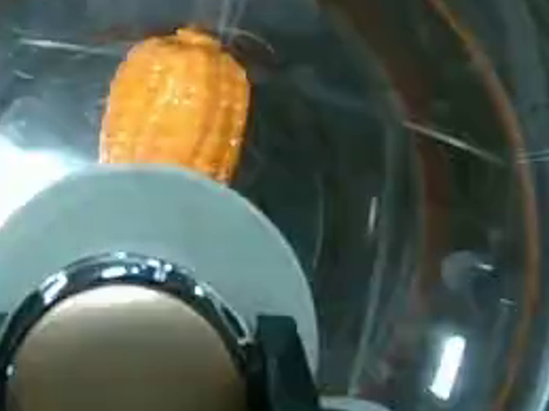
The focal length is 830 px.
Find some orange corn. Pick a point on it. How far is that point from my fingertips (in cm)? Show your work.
Where the fingertips would meet: pixel (138, 356), depth ≈ 15.6 cm
Orange corn: pixel (172, 102), depth ≈ 26.2 cm
Forward = object depth - fingertip depth = 26.2 - 15.6 = 10.6 cm
Right of the fingertips ≈ 0.5 cm
Down from the fingertips ≈ -4.7 cm
Straight-line distance = sqrt(forward^2 + right^2 + down^2) = sqrt(10.6^2 + 0.5^2 + (-4.7)^2) = 11.6 cm
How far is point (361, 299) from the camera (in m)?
0.27
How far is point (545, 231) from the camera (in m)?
0.22
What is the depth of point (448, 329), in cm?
24.7
